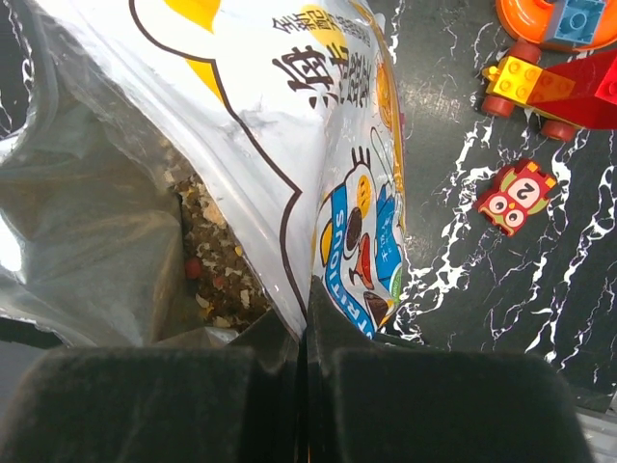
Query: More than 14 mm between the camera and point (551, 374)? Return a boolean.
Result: True
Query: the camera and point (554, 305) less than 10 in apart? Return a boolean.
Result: False
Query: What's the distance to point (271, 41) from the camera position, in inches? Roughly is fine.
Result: 5 in
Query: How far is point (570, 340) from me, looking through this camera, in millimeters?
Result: 438 mm
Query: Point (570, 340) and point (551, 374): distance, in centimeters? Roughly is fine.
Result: 51 cm
